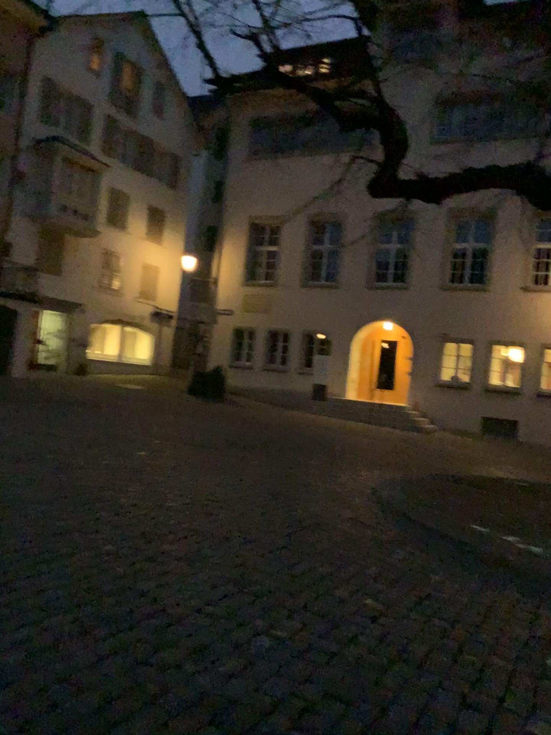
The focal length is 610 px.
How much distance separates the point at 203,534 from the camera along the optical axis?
175 inches

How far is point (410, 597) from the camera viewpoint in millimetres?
3637

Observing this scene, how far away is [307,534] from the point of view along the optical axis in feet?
15.7

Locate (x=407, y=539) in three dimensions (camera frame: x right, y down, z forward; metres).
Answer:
(1.07, 1.45, 4.93)

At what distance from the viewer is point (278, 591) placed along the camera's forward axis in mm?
3496

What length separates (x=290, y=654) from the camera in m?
2.74

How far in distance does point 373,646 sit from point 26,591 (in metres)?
1.76

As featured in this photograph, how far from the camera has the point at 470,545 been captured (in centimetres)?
490

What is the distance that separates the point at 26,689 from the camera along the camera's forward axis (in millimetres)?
2262

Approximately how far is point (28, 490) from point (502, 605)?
143 inches

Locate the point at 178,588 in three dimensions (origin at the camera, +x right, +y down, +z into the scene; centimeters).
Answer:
(-53, 126, 336)

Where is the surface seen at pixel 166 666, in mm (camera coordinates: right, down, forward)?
(-447, 1269, 2533)

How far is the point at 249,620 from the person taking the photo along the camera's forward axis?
306cm

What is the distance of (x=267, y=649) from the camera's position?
2.77 m
